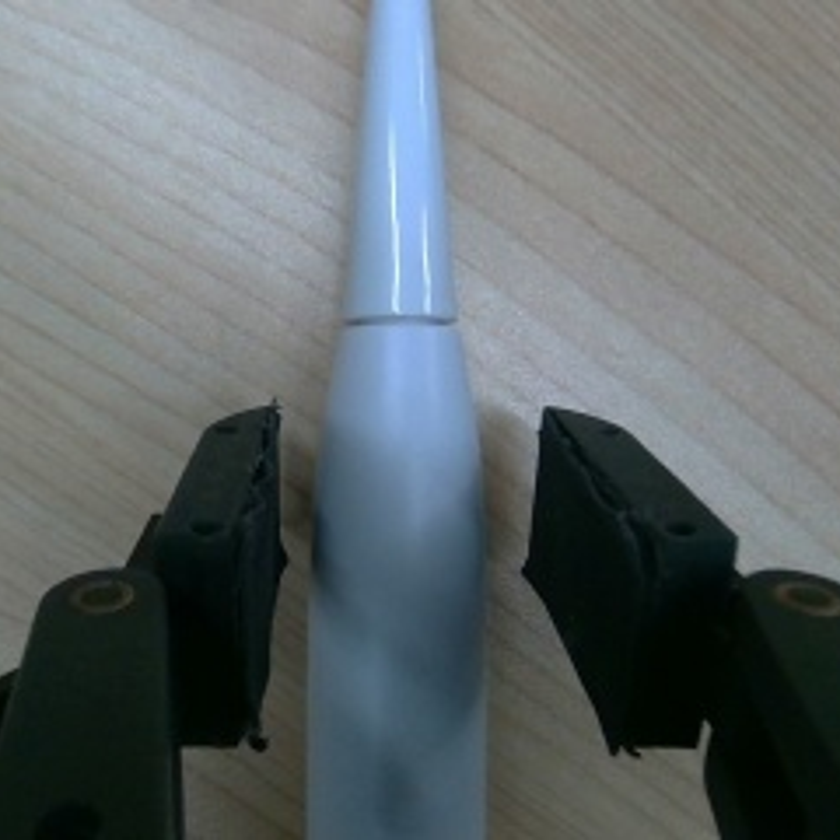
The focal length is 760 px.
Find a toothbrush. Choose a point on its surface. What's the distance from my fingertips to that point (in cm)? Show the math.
Where the fingertips would meet: at (404, 478), depth ≈ 11.2 cm
Toothbrush: at (393, 747), depth ≈ 8.5 cm
Forward = object depth − fingertip depth = 8.5 − 11.2 = -2.7 cm
Right of the fingertips ≈ -0.3 cm
Down from the fingertips ≈ 2.8 cm
Straight-line distance = √(forward² + right² + down²) = √((-2.7)² + (-0.3)² + 2.8²) = 3.9 cm
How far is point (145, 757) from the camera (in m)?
0.051
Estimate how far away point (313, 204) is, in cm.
11.5
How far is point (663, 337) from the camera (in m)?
0.118
